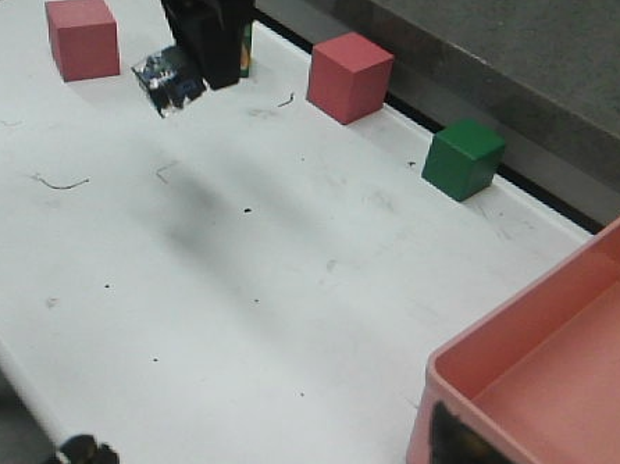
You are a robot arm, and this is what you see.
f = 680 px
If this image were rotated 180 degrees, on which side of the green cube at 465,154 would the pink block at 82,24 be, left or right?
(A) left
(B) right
(B)
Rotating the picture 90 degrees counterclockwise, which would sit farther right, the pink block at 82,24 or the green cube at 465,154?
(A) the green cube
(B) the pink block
(A)
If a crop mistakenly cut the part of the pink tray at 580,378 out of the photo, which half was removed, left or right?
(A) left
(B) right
(B)
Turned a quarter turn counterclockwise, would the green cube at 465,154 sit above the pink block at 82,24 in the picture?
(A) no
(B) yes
(B)
